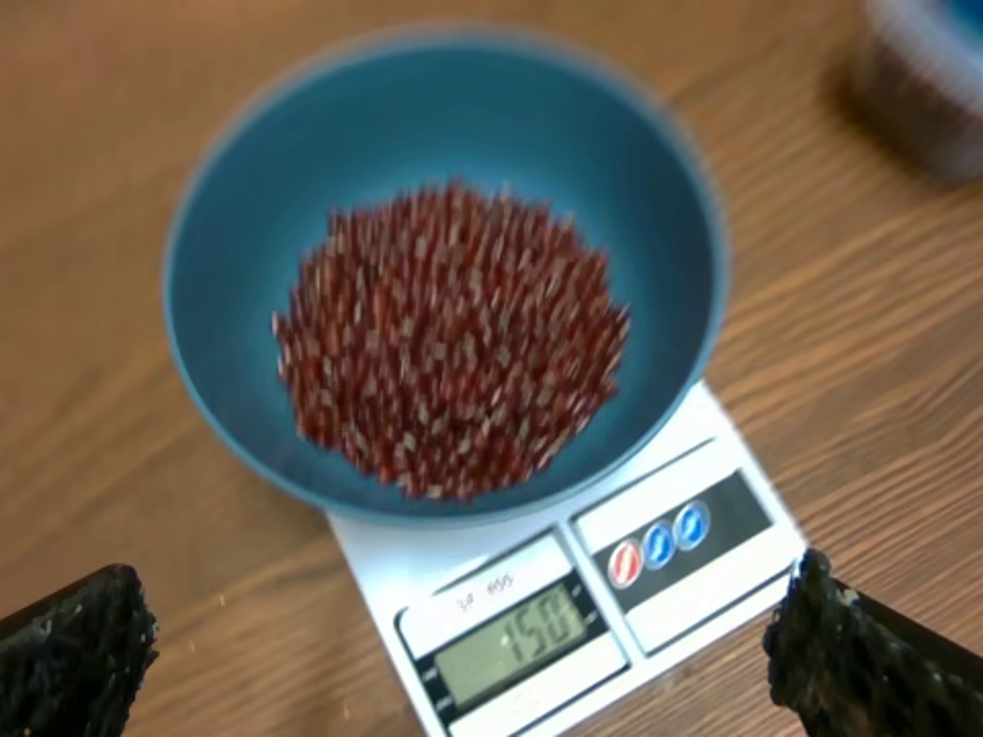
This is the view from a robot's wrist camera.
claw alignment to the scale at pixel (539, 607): right by 2.3 centimetres, then down by 11.1 centimetres
